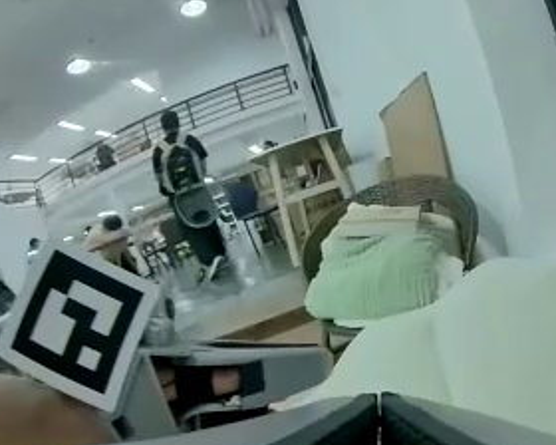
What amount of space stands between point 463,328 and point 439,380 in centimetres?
10.4

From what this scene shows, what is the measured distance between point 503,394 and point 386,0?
125.7cm

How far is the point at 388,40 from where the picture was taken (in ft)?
3.469

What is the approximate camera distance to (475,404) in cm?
35.4

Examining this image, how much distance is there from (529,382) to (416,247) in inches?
14.22

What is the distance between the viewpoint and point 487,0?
1.630ft

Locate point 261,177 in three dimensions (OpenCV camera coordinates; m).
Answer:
(-0.192, -0.488, 3.394)

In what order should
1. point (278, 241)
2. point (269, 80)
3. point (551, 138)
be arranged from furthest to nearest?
point (269, 80)
point (278, 241)
point (551, 138)

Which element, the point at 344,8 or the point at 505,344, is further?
the point at 344,8

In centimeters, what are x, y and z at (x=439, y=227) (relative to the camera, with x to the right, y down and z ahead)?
(45.9, 1.0, 77.2)

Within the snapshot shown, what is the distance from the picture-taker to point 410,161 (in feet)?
4.058

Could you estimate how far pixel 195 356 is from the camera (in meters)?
0.162

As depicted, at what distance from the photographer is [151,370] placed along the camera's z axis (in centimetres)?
14.5

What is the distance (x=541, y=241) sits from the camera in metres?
0.542

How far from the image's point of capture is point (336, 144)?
1939mm

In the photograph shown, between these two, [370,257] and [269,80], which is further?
[269,80]

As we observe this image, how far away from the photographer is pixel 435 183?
827 millimetres

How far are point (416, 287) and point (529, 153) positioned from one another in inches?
16.80

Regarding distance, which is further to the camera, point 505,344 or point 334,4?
point 334,4

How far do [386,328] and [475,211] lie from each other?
38.8 cm

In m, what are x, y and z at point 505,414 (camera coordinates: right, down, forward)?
(0.322, 0.296, 0.309)

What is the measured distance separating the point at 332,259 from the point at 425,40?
0.723 metres

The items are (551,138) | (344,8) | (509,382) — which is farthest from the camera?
(344,8)
